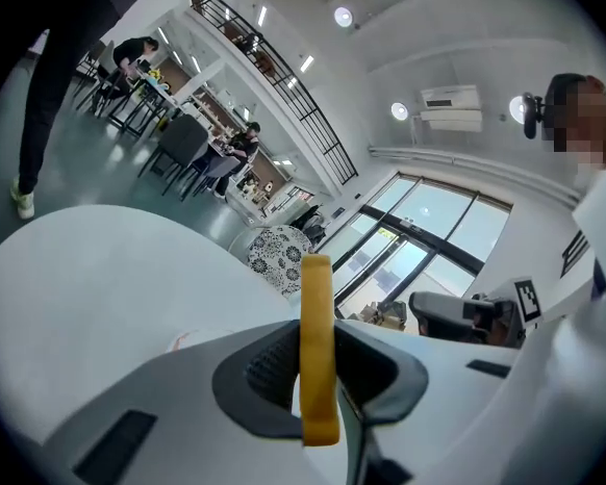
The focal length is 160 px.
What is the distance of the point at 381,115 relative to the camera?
380.3 centimetres

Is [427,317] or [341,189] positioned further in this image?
[341,189]

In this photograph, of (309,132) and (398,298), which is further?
(309,132)

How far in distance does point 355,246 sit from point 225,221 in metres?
2.941

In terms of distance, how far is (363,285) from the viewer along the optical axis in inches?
125.06

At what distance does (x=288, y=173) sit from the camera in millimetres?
5809

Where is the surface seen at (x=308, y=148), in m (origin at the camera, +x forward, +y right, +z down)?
(4.009, 0.140, -2.633)

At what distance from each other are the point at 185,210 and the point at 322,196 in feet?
14.684

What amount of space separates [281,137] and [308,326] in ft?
17.133

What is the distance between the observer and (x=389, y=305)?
82.12 inches

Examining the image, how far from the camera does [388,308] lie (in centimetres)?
204.9

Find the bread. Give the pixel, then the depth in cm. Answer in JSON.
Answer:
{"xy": [318, 342], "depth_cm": 9.3}

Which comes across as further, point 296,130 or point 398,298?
point 296,130

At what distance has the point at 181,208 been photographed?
4.917ft

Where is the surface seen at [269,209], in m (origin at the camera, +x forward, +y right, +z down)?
(5.556, -1.222, -1.183)

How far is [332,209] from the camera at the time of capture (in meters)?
4.669

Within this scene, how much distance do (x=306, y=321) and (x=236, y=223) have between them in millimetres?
2912

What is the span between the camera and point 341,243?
415.0 cm
